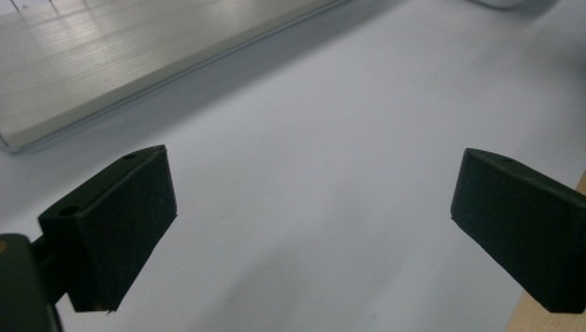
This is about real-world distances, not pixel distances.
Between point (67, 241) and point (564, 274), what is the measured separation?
10.3cm

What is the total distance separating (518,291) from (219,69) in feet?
0.780

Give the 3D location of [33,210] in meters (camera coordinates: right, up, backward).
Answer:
(-0.139, -0.024, -0.159)

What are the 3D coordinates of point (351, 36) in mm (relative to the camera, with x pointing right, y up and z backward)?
(55, 121, -279)

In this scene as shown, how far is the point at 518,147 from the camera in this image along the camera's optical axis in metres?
0.204

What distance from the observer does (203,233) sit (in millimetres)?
156

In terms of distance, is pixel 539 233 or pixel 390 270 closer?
pixel 539 233

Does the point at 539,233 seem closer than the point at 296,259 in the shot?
Yes

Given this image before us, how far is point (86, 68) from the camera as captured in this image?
21.1 cm

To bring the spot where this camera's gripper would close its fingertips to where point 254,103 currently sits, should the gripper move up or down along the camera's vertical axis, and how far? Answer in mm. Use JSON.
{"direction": "up", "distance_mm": 48}

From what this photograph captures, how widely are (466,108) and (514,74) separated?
0.249 feet

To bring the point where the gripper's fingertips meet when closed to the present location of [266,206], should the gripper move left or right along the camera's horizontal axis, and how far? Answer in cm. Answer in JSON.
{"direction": "left", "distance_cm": 2.5}

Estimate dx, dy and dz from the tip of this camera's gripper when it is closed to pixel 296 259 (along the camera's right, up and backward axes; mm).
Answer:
(-8, -44, -38)

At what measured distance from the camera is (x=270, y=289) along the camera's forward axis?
14.0 centimetres

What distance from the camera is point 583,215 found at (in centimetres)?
6.0

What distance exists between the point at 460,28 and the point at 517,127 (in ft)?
0.452

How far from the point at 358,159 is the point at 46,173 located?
0.612ft

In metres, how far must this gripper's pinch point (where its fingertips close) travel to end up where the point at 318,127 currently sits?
0.099

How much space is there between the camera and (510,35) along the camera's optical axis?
0.964ft

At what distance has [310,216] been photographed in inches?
6.48

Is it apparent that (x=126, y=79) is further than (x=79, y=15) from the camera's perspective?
No

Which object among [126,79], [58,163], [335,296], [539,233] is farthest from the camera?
[126,79]

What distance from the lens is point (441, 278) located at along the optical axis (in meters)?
0.146

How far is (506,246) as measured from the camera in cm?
7.7

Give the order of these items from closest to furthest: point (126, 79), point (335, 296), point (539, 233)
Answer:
point (539, 233) → point (335, 296) → point (126, 79)

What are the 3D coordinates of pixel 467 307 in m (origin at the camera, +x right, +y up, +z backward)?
(0.081, -0.066, -0.139)

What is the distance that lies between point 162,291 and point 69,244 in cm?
9.2
